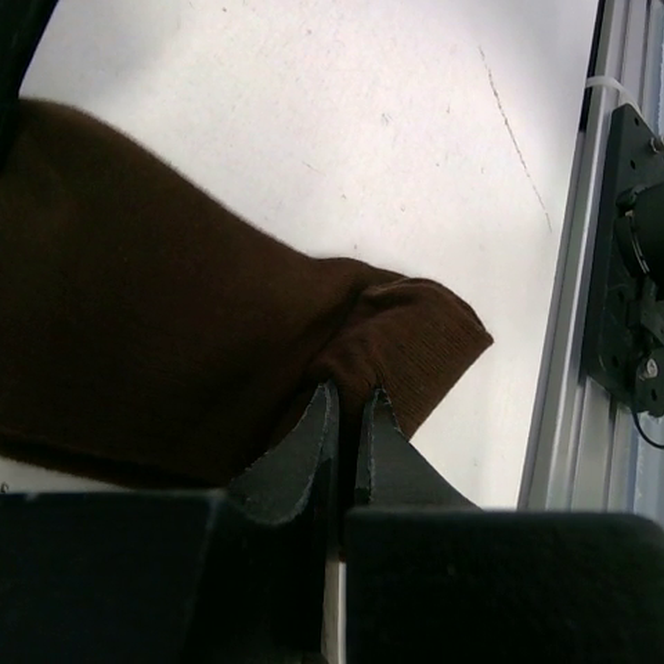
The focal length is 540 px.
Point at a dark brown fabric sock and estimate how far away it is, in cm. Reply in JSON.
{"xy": [134, 338], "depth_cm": 13.4}
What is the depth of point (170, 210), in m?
0.147
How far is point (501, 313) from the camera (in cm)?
24.3
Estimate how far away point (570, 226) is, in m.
0.297
